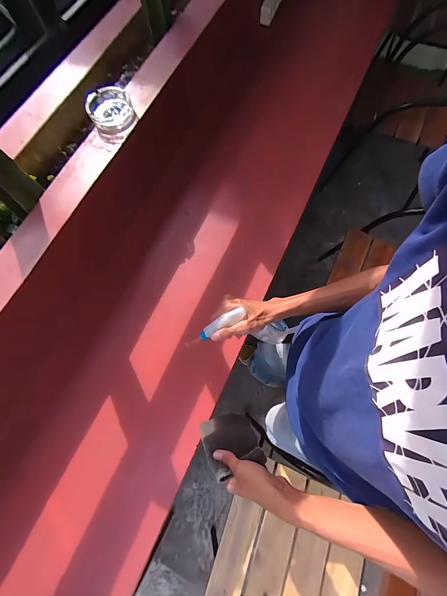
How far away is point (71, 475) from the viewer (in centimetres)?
60.8

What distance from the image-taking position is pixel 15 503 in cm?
88.6

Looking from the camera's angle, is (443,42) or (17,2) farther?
(443,42)

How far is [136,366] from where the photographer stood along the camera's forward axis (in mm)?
667

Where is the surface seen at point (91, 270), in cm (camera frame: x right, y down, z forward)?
(-43.5, -9.1, 82.7)

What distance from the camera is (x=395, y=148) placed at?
1.37 metres

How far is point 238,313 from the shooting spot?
42.9 cm

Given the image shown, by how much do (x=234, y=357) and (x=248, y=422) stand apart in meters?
0.18

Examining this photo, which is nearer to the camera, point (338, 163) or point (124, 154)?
point (124, 154)

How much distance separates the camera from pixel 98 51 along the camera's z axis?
785 mm

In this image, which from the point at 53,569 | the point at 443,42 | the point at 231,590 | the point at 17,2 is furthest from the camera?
the point at 443,42

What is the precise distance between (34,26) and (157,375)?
70.0 cm

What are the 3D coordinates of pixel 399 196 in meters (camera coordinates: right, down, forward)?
(1.069, -0.619, 1.528)

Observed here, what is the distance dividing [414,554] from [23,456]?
1.22m

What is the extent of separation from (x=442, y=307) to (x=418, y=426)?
86 millimetres

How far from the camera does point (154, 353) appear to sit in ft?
2.28

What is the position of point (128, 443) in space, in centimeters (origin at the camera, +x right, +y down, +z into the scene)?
(-22.9, 35.4, 61.0)

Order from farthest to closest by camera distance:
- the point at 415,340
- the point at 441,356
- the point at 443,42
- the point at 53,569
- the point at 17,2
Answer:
the point at 443,42 > the point at 53,569 > the point at 17,2 > the point at 415,340 > the point at 441,356

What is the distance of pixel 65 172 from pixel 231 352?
1.941ft

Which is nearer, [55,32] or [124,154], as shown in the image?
[55,32]

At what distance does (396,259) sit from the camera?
0.25 m

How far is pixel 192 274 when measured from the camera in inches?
29.12

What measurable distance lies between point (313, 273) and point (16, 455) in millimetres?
1521
